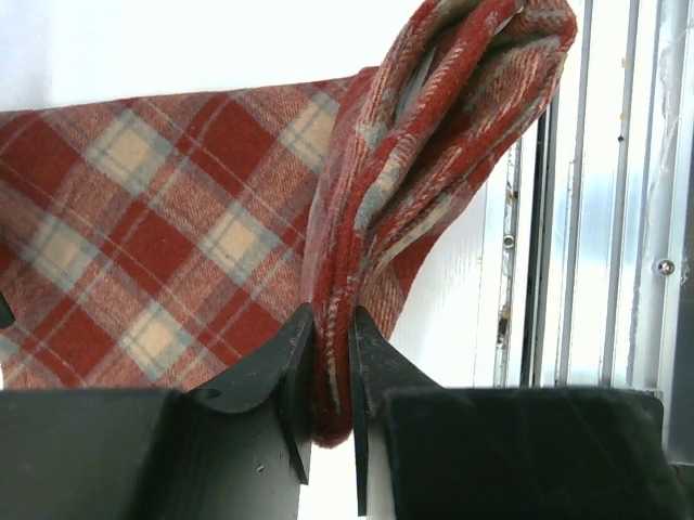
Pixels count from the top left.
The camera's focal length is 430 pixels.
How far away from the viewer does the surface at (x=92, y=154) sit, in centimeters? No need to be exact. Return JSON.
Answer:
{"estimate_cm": 28}
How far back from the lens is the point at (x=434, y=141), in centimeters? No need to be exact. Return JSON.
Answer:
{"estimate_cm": 15}
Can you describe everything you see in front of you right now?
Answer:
My two dark gripper fingers are closed on a fold of red plaid fabric with cream and grey checks. Part of the fabric is spread flat on a white surface, and the rest is bunched up between and above my fingers. On the right there are silvery metal rails or strips with a screw in them.
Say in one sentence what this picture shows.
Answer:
A dark two-fingered gripper is pinching a piece of red plaid cloth over a white surface, with metal strips along the right side.
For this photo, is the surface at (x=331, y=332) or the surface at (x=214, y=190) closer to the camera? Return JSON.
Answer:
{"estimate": "surface at (x=331, y=332)"}
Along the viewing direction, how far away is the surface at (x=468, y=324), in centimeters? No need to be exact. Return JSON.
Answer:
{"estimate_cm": 30}
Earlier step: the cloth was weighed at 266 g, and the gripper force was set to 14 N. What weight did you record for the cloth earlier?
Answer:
266 g
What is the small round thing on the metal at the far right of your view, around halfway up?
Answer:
A screw head
